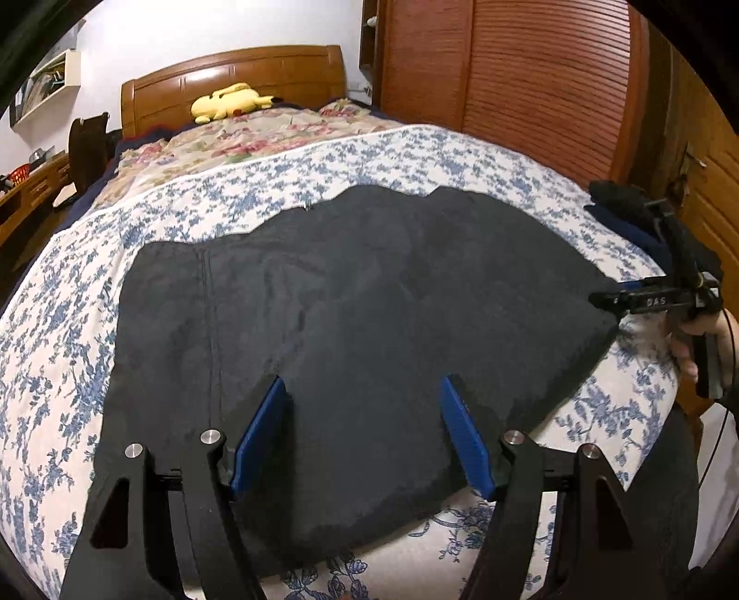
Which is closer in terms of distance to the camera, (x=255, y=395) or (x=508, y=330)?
(x=255, y=395)

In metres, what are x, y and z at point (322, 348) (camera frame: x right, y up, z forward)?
(-0.023, -0.020, 0.159)

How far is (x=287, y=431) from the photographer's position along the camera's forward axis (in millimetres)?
125

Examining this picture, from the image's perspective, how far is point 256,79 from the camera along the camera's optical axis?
1.139 metres

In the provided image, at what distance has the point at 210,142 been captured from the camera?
893mm

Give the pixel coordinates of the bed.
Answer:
(69,323)

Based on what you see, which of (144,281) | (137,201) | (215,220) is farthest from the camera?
(137,201)

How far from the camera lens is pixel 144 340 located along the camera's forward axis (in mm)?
166

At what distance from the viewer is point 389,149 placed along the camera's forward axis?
24.45 inches

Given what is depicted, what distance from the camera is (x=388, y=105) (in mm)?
1252

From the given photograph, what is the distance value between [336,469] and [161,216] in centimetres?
50.0

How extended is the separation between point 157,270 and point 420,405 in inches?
10.12

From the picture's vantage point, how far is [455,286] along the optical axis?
19.9cm

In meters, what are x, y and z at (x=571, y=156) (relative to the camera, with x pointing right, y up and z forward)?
(0.602, 0.448, 0.564)

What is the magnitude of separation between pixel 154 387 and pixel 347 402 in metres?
0.125

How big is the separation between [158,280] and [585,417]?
14.57 inches

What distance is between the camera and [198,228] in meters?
0.361

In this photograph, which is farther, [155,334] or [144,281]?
[144,281]
